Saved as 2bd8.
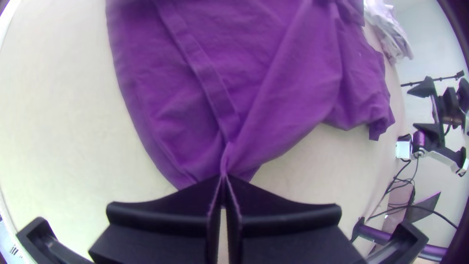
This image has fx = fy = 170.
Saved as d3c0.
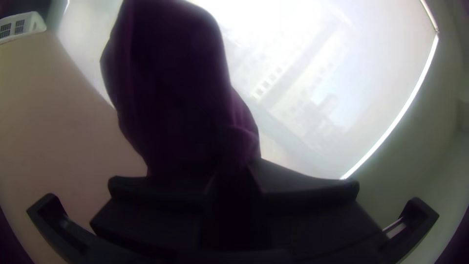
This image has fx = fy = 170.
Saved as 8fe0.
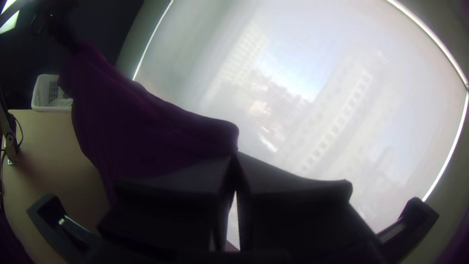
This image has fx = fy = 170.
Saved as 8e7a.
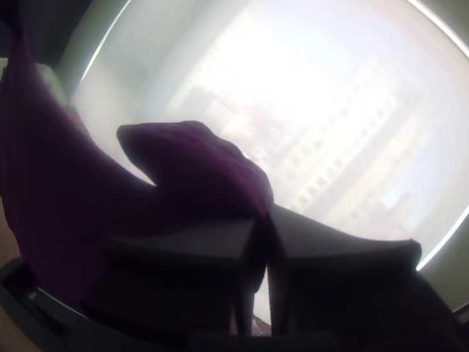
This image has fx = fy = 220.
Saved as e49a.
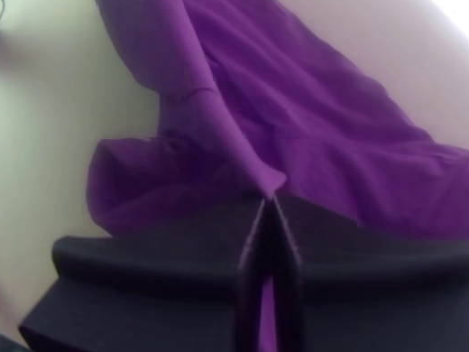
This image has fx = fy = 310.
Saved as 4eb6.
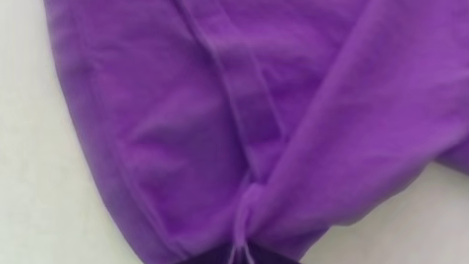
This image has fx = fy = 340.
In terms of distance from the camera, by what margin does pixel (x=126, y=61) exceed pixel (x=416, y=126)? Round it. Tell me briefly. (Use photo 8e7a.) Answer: Estimated 34 cm.
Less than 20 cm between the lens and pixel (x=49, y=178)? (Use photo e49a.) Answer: No.
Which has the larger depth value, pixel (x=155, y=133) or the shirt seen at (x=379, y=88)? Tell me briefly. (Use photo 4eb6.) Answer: The farther one is the shirt seen at (x=379, y=88).
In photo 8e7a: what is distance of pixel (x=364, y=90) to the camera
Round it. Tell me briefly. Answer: The depth is 60 cm.
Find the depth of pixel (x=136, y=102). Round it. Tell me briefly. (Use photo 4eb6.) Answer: The depth is 14 cm.
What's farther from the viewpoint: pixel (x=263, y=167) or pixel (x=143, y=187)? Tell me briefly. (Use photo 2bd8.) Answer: I think pixel (x=263, y=167).
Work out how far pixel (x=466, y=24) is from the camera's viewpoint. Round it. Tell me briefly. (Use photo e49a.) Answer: Roughly 31 cm.
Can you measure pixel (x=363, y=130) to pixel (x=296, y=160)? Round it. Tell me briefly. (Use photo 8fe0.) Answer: They're about 29 cm apart.
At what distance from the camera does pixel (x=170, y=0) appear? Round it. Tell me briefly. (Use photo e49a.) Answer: Maybe 18 cm.
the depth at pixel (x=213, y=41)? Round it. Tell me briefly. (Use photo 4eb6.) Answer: 15 cm or so.
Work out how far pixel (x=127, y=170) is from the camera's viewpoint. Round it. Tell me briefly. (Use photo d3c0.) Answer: Roughly 31 cm.
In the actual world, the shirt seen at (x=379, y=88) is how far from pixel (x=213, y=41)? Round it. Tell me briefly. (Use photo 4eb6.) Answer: Roughly 9 cm in a straight line.
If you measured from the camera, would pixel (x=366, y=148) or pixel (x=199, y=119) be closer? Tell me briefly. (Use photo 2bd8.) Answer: Going with pixel (x=199, y=119).
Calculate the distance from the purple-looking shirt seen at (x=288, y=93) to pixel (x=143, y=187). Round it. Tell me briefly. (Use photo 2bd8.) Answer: Approximately 16 cm.
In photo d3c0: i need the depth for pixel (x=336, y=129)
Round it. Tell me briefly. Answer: 55 cm or so.
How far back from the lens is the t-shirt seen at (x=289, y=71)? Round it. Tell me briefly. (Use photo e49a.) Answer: The depth is 28 cm.
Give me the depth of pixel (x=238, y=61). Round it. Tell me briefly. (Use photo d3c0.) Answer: Approximately 54 cm.
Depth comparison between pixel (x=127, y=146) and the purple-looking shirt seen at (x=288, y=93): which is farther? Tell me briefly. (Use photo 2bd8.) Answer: That's the purple-looking shirt seen at (x=288, y=93).
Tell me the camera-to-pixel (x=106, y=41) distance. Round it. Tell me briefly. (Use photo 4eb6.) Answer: It's 14 cm away.
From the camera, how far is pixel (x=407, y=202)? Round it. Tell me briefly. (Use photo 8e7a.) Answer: Somewhere near 60 cm.
